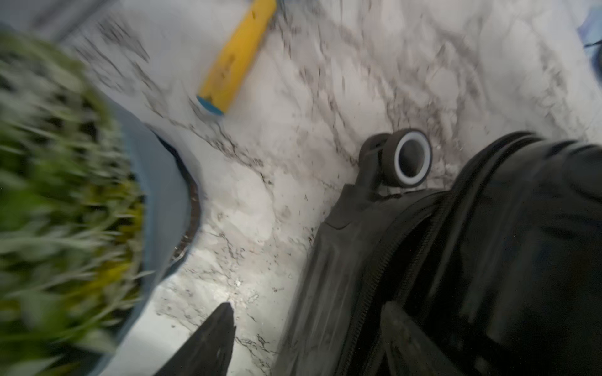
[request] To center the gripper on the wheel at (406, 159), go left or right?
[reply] Right.
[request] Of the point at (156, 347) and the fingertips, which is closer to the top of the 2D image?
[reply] The fingertips.
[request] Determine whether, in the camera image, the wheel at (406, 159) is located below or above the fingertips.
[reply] Above.
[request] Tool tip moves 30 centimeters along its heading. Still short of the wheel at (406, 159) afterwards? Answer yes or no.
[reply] No.
